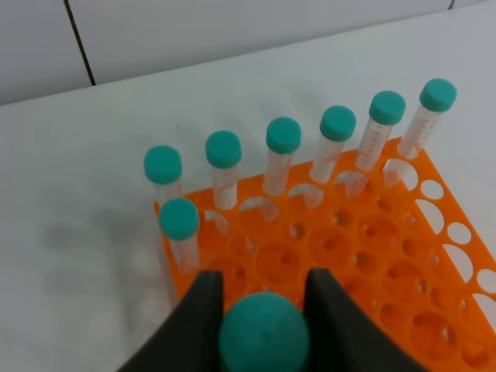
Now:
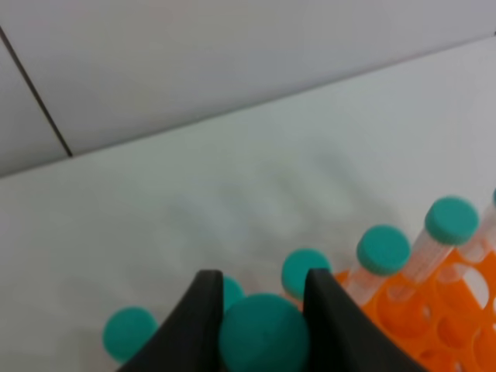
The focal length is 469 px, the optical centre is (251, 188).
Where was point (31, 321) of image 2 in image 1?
[66, 200]
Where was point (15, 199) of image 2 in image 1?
[50, 113]
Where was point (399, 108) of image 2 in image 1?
[365, 62]
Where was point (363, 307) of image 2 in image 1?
[325, 185]
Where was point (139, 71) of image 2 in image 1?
[157, 13]
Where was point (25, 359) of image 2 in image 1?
[62, 225]
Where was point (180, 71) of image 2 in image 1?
[189, 17]
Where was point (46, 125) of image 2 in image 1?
[78, 54]
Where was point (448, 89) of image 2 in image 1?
[405, 50]
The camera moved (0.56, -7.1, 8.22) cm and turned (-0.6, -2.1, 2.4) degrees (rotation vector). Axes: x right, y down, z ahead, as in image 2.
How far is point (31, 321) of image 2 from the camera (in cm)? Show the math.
In image 1: (66, 200)
Lens distortion: small
Corrected for the turn = (66, 200) rotated by (0.6, 2.1, -2.4) degrees = (86, 202)
Disparity in y = 202 - 321 = -119 px
Pixels from centre = 202 - 188 = 14 px
Depth = (focal length * move down - pixels from centre * move ahead) / disparity = (469 * (-7.1) - 14 * 8.22) / (-119) = (-3329.9 - 115.08) / (-119) = -3444.98 / (-119) = 28.9 cm
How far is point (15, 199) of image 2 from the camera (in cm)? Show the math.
In image 1: (50, 113)
Lens distortion: small
Corrected for the turn = (50, 113) rotated by (0.6, 2.1, -2.4) degrees = (67, 117)
Disparity in y = 117 - 199 = -82 px
Pixels from centre = 117 - 188 = -71 px
Depth = (focal length * move down - pixels from centre * move ahead) / disparity = (469 * (-7.1) - (-71) * 8.22) / (-82) = (-3329.9 - (-583.62)) / (-82) = -2746.28 / (-82) = 33.5 cm
